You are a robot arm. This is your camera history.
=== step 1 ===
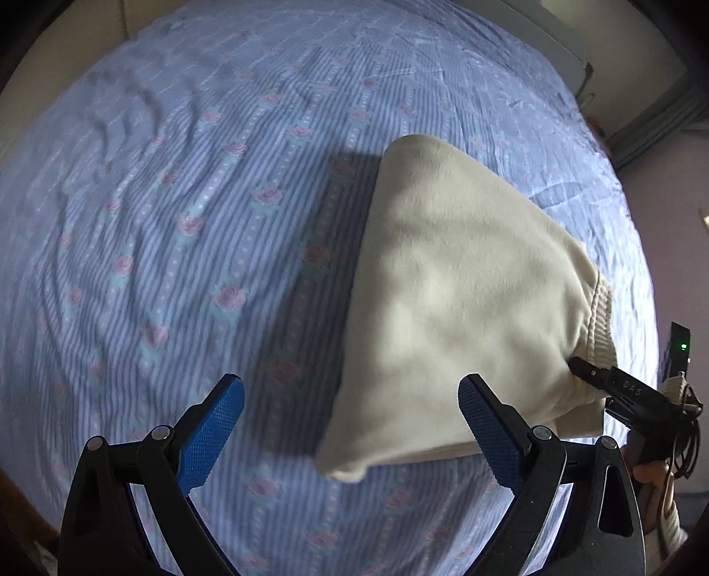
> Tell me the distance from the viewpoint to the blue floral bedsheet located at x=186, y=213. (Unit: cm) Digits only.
18.1
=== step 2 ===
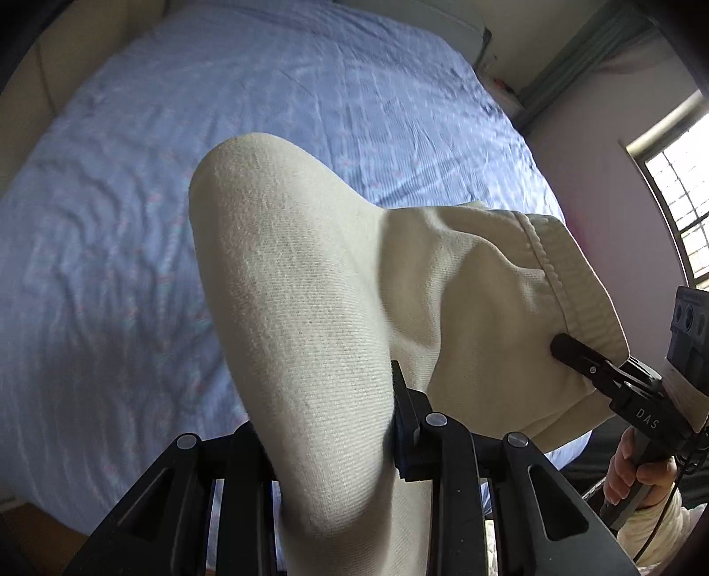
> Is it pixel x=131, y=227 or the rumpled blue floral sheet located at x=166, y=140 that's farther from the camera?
rumpled blue floral sheet located at x=166, y=140
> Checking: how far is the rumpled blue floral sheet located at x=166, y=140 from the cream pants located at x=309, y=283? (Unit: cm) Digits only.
50.8
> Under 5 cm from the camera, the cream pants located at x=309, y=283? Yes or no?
No
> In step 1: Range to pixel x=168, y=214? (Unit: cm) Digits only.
17.7
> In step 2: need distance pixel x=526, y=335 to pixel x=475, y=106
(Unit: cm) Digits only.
108.9
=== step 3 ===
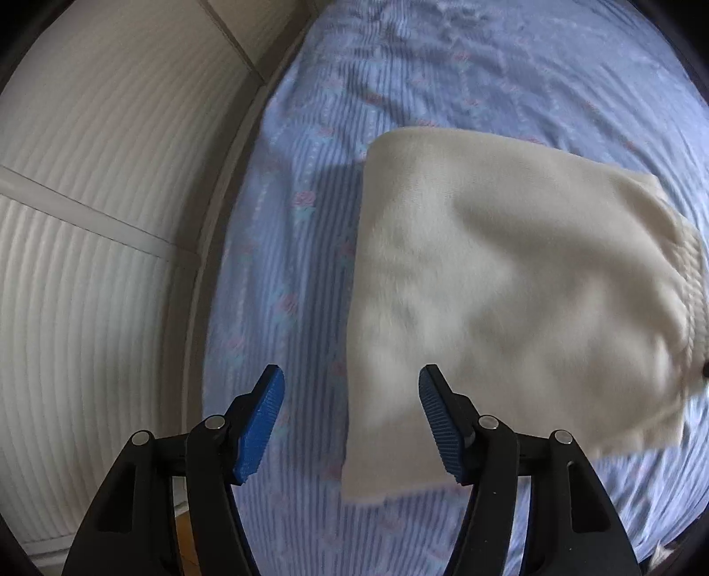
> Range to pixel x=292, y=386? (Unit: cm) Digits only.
19.5
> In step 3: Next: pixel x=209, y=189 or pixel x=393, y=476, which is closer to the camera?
pixel x=393, y=476
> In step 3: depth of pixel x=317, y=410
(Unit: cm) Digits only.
18.9
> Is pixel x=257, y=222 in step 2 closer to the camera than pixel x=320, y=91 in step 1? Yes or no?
Yes
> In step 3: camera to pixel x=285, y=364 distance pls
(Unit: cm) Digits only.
19.9
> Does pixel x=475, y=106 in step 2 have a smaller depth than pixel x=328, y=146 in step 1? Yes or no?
No
